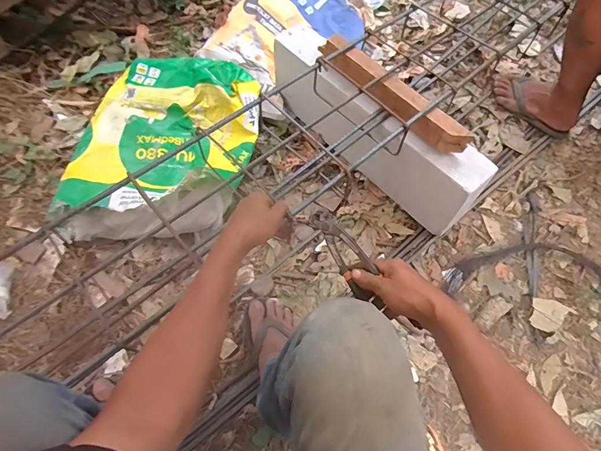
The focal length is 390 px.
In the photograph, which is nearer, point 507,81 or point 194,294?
point 194,294

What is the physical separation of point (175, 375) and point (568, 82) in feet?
3.265

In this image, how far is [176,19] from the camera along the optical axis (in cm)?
114.6

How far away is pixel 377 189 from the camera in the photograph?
3.099 feet

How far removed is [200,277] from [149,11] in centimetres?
104.9

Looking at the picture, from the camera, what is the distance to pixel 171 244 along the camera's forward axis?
2.833ft

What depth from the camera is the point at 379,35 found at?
116.7 cm

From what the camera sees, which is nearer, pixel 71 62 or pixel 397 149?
pixel 397 149

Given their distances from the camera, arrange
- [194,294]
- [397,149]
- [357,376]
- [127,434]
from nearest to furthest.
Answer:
1. [357,376]
2. [127,434]
3. [194,294]
4. [397,149]

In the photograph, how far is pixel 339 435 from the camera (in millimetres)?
320

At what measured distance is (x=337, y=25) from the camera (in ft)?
3.782

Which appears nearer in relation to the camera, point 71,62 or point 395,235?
point 395,235

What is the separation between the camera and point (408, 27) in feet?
3.947

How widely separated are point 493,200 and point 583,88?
0.324 meters

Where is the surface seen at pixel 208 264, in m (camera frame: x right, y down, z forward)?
(-0.114, 0.049, 0.487)

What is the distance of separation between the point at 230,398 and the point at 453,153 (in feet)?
2.138

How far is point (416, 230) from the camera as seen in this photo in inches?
36.07

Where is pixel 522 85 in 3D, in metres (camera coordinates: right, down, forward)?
(0.623, -0.391, 1.063)

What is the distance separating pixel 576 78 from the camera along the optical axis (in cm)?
85.3

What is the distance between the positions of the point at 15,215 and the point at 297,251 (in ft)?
2.080

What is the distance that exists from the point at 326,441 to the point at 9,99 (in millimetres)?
1126

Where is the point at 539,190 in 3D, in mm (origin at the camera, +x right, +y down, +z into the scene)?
(607, -89, 965)

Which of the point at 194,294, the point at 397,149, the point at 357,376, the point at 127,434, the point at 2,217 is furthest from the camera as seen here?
the point at 2,217
